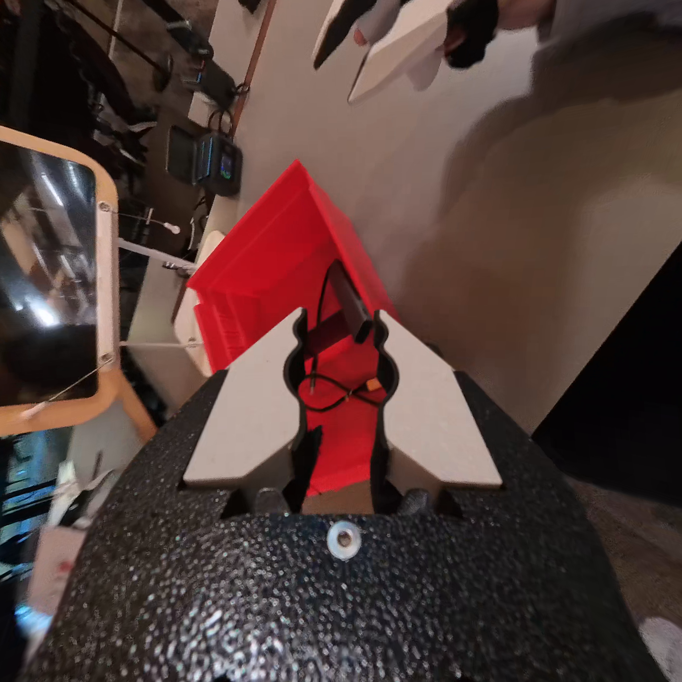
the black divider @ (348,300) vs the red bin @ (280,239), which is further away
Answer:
red bin
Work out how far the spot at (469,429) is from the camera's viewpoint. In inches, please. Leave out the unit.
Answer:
2.9
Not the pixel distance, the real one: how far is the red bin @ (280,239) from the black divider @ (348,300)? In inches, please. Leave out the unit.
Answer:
6.5
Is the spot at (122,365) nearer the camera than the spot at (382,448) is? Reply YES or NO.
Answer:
NO
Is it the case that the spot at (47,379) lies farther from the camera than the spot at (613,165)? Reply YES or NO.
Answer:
YES
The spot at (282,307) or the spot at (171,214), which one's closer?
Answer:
spot at (282,307)
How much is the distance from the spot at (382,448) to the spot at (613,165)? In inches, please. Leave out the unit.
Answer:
11.8
